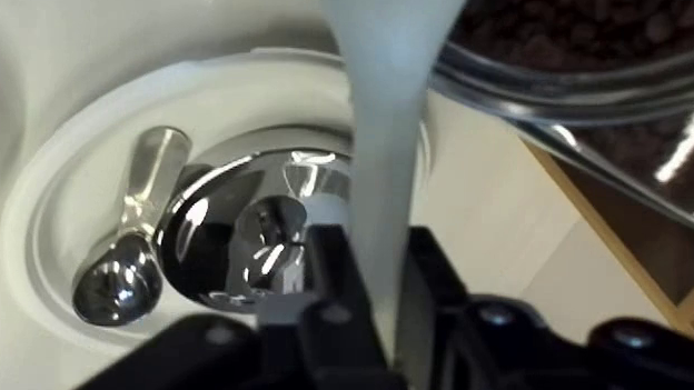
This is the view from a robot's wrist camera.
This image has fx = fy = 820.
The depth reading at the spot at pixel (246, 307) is 46.2 centimetres.
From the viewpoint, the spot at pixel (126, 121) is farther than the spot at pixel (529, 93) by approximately 17.0 centimetres.
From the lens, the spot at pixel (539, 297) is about 62.3 centimetres away.
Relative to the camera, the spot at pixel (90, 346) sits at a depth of 44.3 centimetres.
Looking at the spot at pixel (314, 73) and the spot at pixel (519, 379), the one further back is the spot at pixel (314, 73).
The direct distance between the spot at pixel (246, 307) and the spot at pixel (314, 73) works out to 15.6 centimetres.
